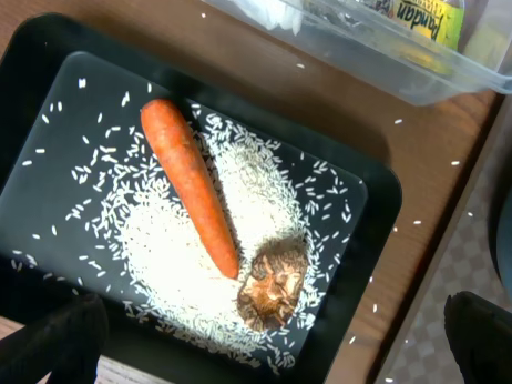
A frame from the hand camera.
Gripper needs to face the carrot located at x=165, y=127. What's the shift across and up/down?
Left by 74 millimeters / up by 1 millimeter.
distance from camera to the carrot?
~240 millimeters.
